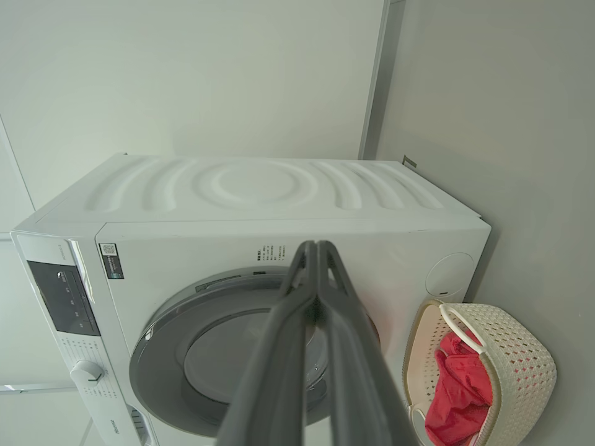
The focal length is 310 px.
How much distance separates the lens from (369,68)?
3.193ft

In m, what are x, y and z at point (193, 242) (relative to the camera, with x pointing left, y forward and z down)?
(0.146, 0.427, 0.028)

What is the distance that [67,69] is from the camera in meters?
0.851

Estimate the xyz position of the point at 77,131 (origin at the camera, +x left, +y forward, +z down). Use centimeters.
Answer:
(64.5, 91.3, -26.9)

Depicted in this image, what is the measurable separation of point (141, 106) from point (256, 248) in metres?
0.723

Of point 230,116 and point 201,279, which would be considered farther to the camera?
point 230,116

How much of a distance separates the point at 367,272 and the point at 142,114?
82.3 centimetres

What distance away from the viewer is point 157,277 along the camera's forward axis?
43.4 cm

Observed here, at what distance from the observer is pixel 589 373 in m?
0.347

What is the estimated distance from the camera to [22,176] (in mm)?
923

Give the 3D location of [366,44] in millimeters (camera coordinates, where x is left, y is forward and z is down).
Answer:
(-207, 940, -534)

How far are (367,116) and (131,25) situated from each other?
0.715m

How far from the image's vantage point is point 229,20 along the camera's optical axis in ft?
2.842

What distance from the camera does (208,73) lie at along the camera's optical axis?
911 mm

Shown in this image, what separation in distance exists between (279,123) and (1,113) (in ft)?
2.565

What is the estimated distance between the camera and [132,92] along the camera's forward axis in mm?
903

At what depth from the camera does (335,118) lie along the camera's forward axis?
1035mm

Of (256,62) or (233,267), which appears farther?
(256,62)

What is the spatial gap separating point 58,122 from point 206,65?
0.457 m

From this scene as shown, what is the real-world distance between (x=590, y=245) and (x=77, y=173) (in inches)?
47.40

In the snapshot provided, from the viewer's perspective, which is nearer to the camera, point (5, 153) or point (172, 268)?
point (172, 268)
